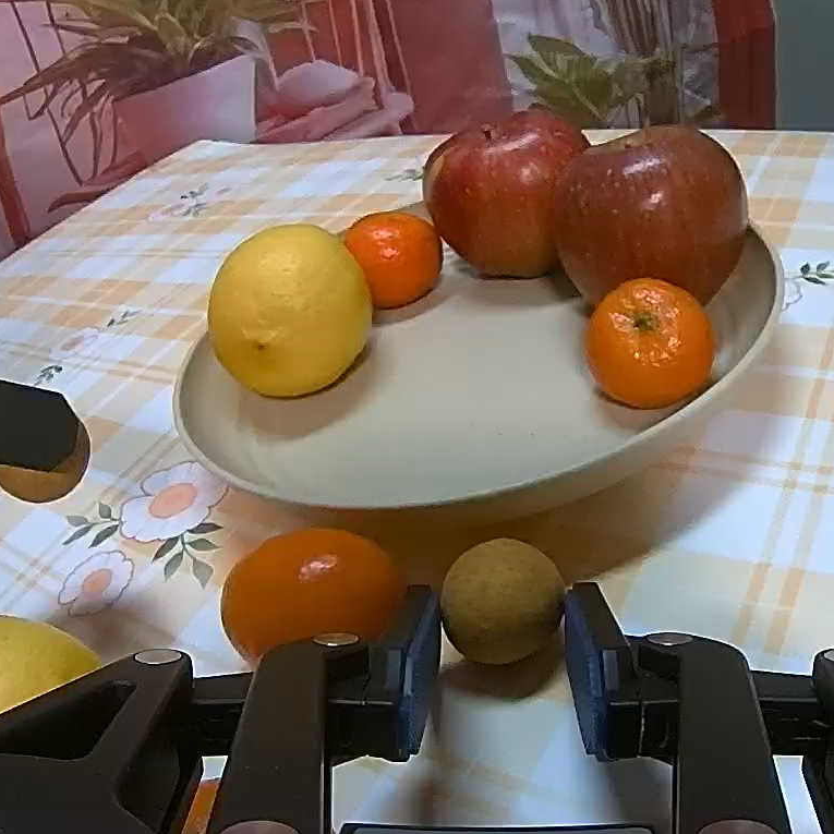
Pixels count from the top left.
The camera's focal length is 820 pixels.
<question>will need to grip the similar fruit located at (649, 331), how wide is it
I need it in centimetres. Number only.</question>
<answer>3.5</answer>
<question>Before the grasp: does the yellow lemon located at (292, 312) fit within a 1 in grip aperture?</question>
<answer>Nope.</answer>
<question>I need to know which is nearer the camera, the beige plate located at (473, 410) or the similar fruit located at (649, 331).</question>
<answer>similar fruit</answer>
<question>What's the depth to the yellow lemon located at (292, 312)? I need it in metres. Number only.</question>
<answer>0.240</answer>
